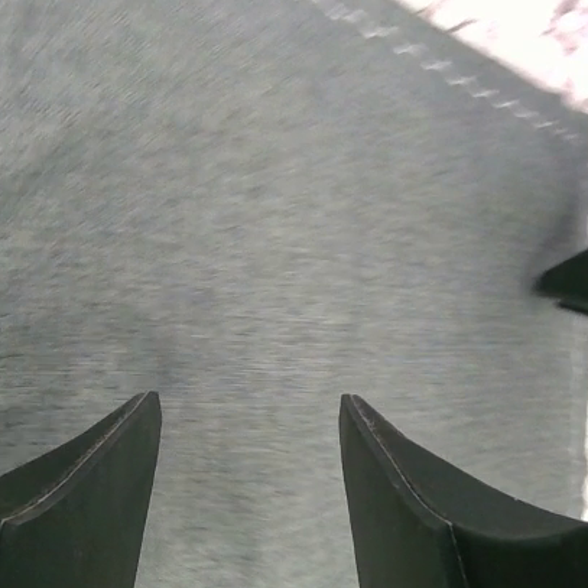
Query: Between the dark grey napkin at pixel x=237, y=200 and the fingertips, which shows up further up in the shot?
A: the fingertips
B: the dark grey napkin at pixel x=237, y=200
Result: B
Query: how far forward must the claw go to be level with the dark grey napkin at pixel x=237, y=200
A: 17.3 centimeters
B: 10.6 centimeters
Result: B
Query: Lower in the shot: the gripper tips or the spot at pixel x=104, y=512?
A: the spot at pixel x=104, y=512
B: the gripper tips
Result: A
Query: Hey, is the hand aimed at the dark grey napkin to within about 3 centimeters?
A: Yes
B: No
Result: A
